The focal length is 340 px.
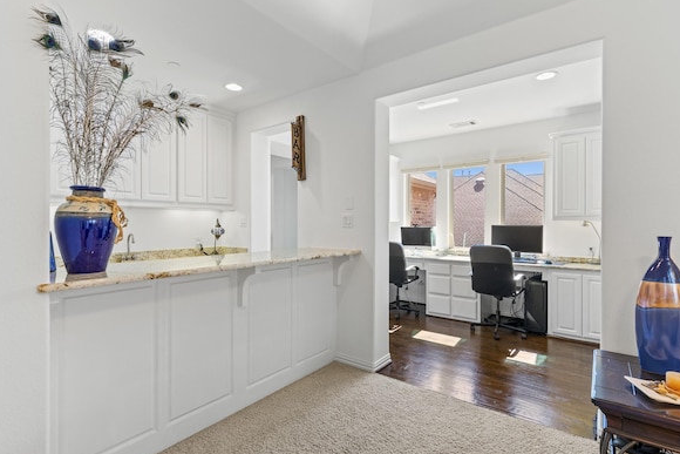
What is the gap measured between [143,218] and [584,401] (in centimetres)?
422

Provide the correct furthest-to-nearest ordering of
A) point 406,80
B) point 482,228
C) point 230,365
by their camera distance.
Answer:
point 482,228
point 406,80
point 230,365

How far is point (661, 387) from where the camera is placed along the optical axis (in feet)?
4.24

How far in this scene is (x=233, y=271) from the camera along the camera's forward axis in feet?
7.17

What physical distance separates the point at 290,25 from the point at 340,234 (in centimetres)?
166

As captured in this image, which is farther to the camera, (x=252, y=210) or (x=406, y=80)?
(x=252, y=210)

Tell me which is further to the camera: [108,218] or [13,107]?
[108,218]

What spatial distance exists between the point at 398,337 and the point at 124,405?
2.71m

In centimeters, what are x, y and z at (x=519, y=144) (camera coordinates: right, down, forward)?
(240, -110, 457)

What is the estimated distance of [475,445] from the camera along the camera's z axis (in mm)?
1908

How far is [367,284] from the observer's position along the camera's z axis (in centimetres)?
292

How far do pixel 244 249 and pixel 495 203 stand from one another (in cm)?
343

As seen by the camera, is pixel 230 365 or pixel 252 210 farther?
pixel 252 210

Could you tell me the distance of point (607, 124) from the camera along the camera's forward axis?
1.88 metres

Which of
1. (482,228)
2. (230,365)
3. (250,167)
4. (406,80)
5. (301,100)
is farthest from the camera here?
(482,228)

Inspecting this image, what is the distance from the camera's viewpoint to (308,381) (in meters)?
2.67

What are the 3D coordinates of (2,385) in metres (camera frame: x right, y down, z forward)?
(-1.24, 0.58, 1.27)

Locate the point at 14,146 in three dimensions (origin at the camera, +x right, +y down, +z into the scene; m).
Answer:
(-1.23, -0.31, 1.30)

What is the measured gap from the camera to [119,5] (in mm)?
1947

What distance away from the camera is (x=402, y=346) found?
137 inches

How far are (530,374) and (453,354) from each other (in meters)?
0.65

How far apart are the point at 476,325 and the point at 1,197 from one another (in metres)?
4.27

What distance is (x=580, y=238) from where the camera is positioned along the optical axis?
4126 millimetres
